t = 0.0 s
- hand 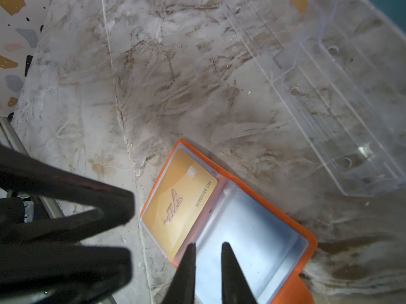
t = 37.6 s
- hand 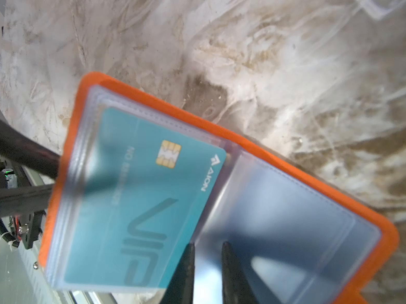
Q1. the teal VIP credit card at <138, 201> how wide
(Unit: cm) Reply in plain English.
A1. The width of the teal VIP credit card at <138, 201> is 5.3 cm.

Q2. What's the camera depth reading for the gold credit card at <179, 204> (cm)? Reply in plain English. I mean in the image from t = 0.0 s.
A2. Measured from the camera, the gold credit card at <179, 204> is 16.6 cm away.

